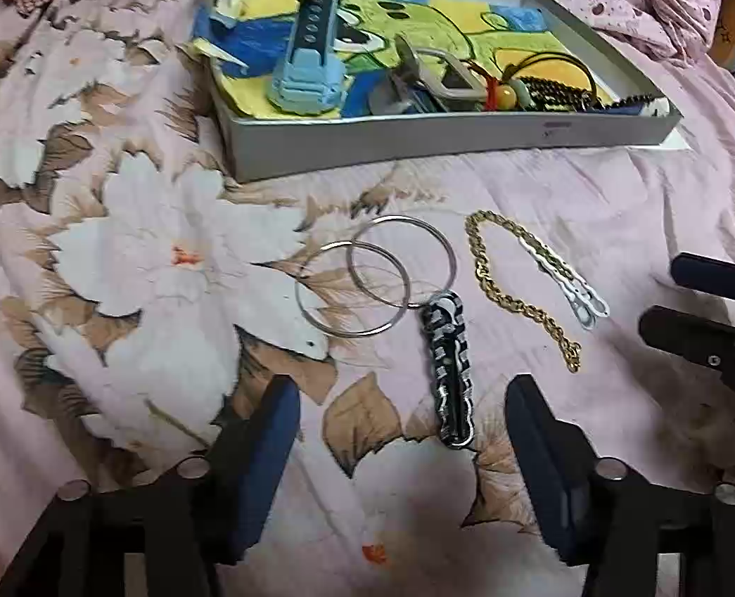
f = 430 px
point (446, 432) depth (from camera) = 138 millimetres.
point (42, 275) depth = 137 millimetres.
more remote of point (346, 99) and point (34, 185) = Point (346, 99).
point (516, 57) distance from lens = 315 millimetres.
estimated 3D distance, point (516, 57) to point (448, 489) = 344 millimetres.
